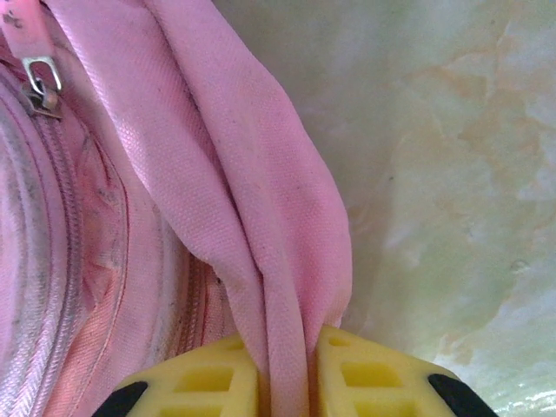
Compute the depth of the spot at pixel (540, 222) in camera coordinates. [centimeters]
9 cm
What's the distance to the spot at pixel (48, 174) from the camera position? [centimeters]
10 cm
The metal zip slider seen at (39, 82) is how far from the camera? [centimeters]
10 cm
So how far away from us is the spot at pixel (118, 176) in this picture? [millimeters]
104 mm
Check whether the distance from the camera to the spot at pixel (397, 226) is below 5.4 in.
Yes
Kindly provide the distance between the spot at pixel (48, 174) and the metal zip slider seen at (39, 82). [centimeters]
3 cm
